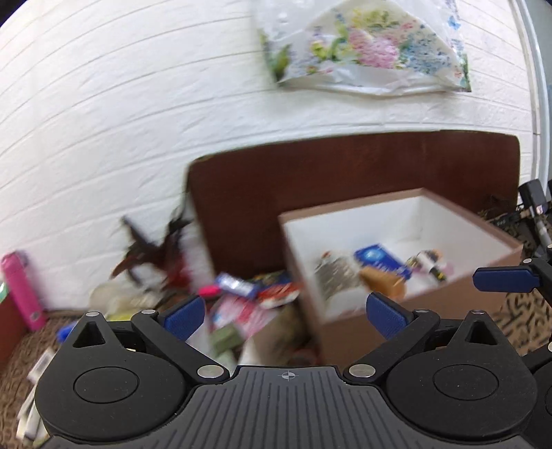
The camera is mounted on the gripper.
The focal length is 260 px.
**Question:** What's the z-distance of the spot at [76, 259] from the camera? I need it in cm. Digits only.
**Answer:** 42.3

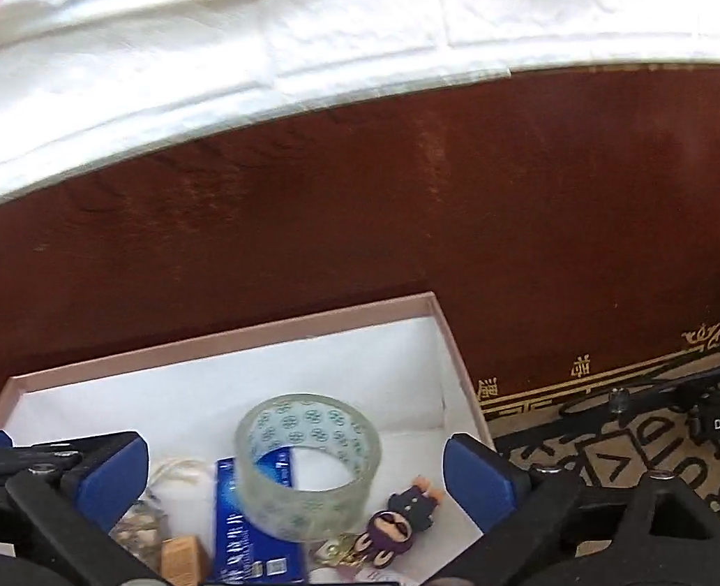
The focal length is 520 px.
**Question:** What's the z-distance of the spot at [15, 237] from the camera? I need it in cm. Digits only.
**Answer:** 27.3

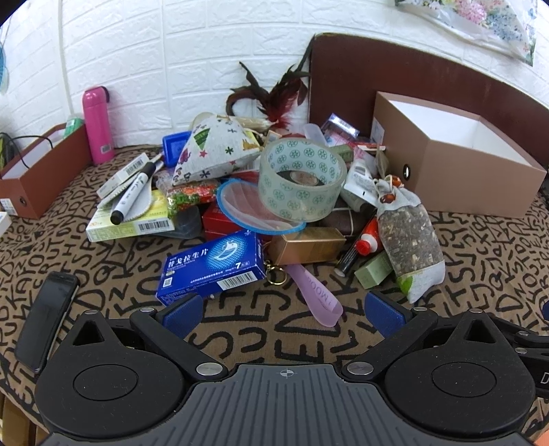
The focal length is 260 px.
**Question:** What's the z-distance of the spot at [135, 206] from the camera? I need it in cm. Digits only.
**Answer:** 26.4

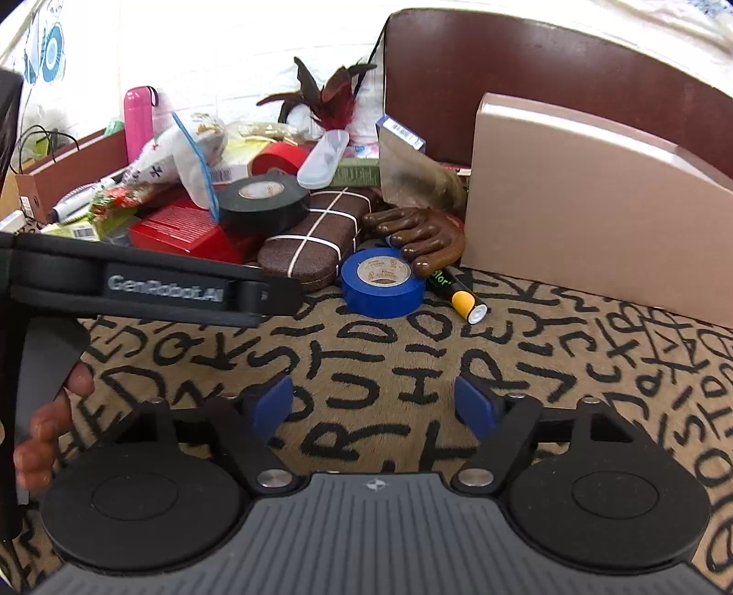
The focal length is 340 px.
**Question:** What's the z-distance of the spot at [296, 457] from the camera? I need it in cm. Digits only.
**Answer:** 13.7

